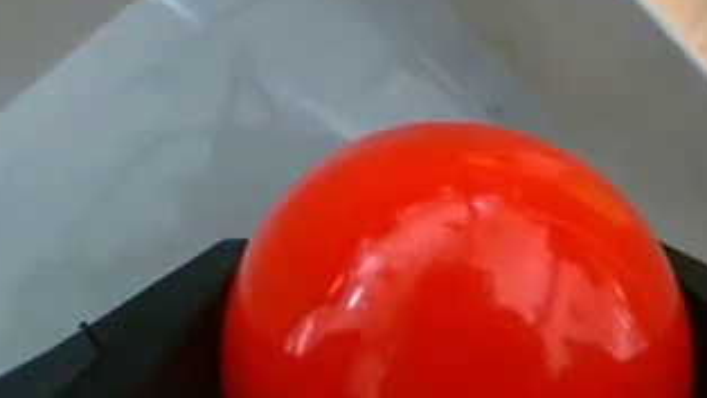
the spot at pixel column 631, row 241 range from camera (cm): 7.6
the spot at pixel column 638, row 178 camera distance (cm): 13.4
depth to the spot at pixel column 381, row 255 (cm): 7.0
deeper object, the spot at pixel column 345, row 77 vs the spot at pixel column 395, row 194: spot at pixel column 345, row 77
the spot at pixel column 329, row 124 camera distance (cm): 14.0
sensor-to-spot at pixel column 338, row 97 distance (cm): 14.0
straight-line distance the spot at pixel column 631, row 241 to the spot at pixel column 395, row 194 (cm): 2.6
